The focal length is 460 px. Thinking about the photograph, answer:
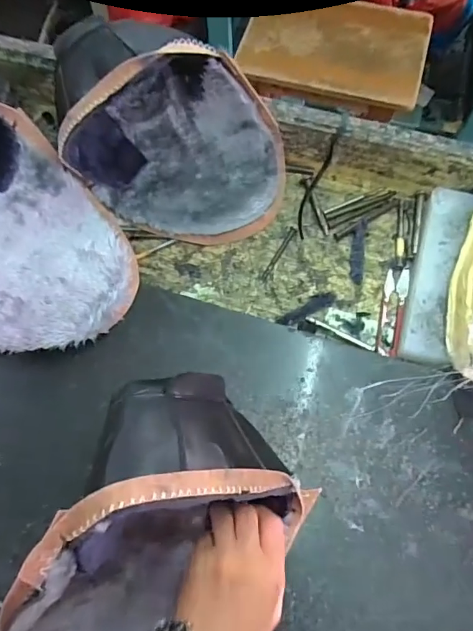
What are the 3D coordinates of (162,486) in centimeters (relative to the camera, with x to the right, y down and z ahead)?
(-4.6, 10.6, 28.5)

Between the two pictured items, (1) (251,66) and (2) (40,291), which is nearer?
(2) (40,291)

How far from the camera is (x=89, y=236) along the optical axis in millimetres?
477

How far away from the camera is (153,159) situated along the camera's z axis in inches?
20.59

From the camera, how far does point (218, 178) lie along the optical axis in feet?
1.747

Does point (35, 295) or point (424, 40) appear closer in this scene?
point (35, 295)

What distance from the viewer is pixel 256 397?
17.42 inches

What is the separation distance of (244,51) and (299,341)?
72.4 cm

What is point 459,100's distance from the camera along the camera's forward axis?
1.382 m

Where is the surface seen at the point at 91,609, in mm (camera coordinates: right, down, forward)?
(-109, 222, 346)

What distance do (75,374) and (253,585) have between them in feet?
0.808

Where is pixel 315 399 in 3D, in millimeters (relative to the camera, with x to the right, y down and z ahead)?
(76, 81, 442)

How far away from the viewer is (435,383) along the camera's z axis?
0.447 metres

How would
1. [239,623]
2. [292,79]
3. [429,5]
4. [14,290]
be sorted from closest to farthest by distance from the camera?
[239,623]
[14,290]
[292,79]
[429,5]

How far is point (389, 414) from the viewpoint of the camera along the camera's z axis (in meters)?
0.434

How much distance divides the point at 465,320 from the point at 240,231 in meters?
0.254

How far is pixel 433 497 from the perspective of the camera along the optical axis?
41.1cm

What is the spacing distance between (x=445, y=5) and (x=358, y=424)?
153.4 cm

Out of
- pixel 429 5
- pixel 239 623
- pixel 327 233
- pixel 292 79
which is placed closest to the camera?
pixel 239 623

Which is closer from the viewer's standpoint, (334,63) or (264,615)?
(264,615)

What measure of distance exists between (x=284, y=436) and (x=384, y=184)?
1.060 feet

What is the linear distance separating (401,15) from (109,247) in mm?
853

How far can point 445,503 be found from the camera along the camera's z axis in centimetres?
41.0
